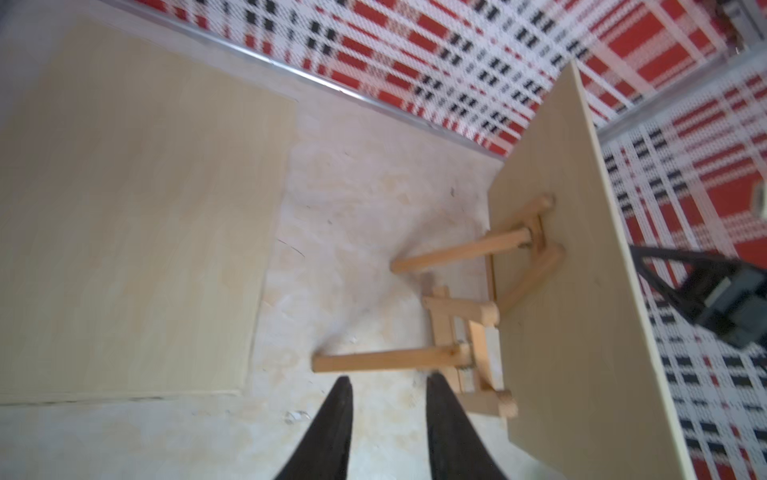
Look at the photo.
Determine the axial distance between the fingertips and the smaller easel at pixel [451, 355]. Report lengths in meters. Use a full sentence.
For the fingertips to be even with the smaller easel at pixel [451, 355], the arm must advance 0.125 m.

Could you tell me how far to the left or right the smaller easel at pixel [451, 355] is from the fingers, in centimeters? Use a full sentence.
The lateral offset of the smaller easel at pixel [451, 355] from the gripper fingertips is 6.3 cm right.

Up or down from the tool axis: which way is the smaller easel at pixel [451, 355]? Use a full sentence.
For pointing at the smaller easel at pixel [451, 355], the required vertical shift in the tool frame is down.

